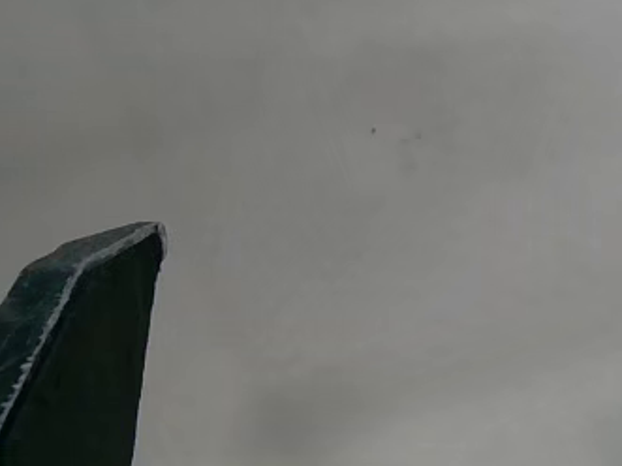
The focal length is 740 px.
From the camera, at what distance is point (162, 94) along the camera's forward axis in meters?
0.182

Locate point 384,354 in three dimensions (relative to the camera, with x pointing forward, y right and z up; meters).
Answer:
(0.162, 0.016, -0.026)

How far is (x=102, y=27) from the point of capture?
0.187m

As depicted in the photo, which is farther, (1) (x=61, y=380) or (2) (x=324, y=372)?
(2) (x=324, y=372)

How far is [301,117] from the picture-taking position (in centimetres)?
18.5

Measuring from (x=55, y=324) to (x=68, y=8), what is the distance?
0.140 metres

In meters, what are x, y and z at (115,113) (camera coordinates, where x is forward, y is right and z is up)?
(0.179, -0.046, 0.029)

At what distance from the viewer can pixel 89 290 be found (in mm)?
76

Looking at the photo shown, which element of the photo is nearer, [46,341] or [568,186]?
[46,341]

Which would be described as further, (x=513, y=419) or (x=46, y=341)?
(x=513, y=419)

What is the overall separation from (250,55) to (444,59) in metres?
0.052

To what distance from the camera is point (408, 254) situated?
17.3 cm

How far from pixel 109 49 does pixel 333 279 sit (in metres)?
0.081

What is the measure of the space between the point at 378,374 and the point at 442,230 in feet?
0.127

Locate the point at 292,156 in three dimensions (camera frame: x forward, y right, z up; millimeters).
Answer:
(180, -4, 19)

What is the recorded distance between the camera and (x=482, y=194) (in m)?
0.181

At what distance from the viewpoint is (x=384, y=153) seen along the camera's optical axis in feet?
0.601

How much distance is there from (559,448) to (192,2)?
140 mm

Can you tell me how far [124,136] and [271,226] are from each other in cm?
4.1

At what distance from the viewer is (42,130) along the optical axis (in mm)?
175

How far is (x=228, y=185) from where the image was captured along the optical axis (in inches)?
6.87
